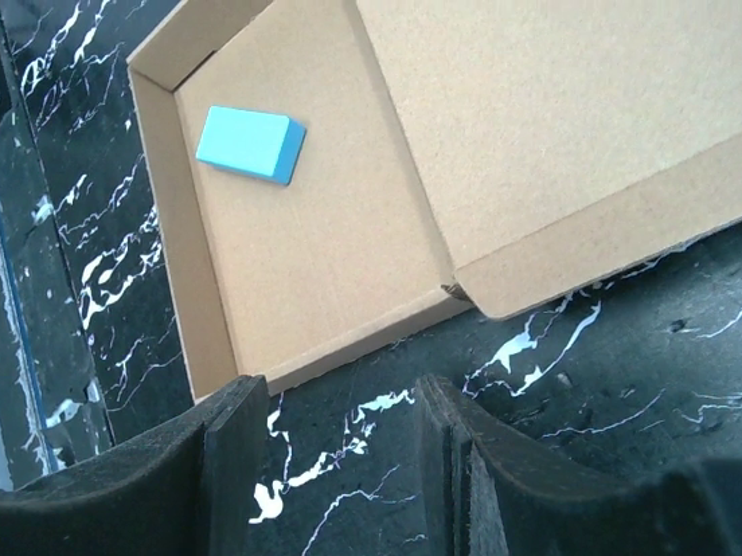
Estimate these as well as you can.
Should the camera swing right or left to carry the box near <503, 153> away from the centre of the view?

left

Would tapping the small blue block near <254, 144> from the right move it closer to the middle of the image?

no

